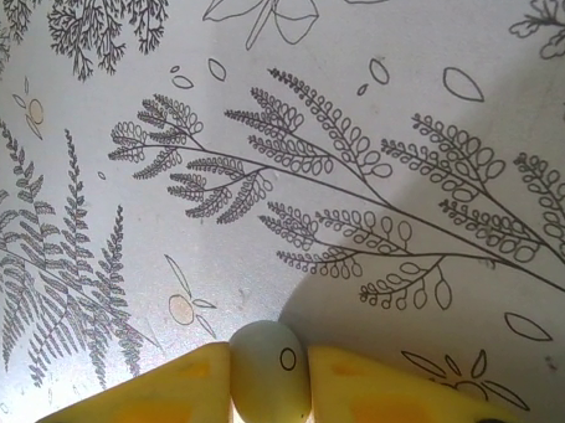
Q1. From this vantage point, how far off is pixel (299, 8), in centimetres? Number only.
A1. 8.3

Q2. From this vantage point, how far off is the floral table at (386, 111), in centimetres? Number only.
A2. 7.8

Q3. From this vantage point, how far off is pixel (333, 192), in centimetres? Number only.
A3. 8.7

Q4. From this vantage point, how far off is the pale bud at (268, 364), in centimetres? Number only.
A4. 9.0

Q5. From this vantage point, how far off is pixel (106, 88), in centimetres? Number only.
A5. 11.7

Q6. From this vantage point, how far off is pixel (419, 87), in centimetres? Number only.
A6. 7.4

